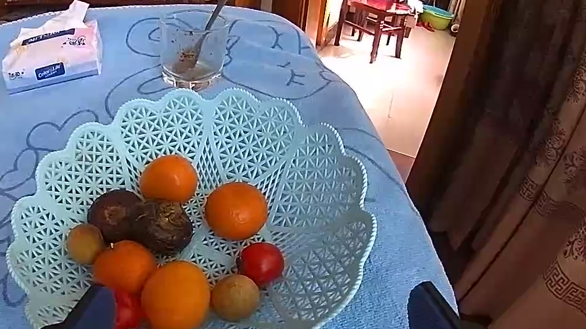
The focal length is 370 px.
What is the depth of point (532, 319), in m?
0.52
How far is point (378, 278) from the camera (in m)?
0.20
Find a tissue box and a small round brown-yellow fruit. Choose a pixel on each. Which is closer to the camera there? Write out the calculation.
Tissue box: at (62, 51), depth: about 36.9 cm
Small round brown-yellow fruit: at (234, 298), depth: about 18.8 cm
Compare the depths: 18.8 < 36.9
Closer: small round brown-yellow fruit
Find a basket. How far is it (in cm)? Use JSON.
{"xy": [231, 135], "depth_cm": 27.8}
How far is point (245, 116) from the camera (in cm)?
27.3
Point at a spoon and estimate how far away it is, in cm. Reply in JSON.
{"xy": [188, 59], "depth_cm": 35.7}
